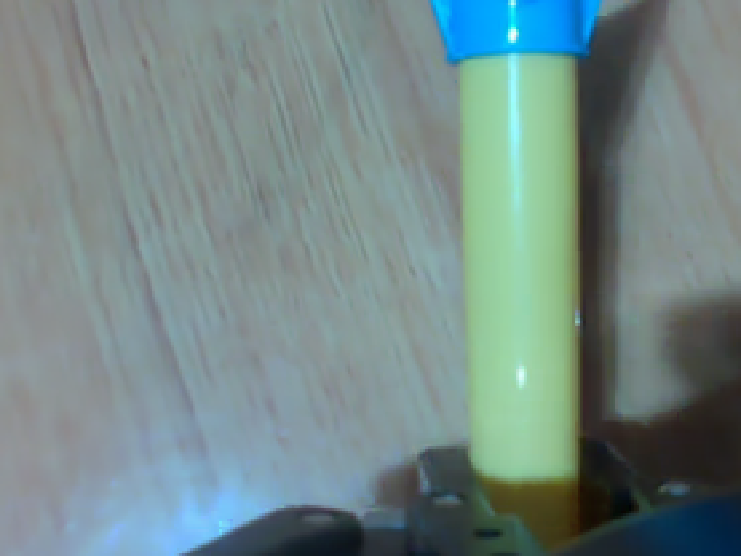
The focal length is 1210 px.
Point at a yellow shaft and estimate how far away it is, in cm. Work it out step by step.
Pixel: (517, 86)
Opposite edges: (465, 304), (578, 300)
Span in the image = sqrt((578 - 465)^2 + (304 - 300)^2) = 113 px
Actual span: about 1.6 cm
Depth = focal length * actual span / span in the image = 1210 * 1.6 / 113 = 17.1 cm
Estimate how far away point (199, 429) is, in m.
0.29
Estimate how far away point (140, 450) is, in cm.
29.0
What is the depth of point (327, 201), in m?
0.30
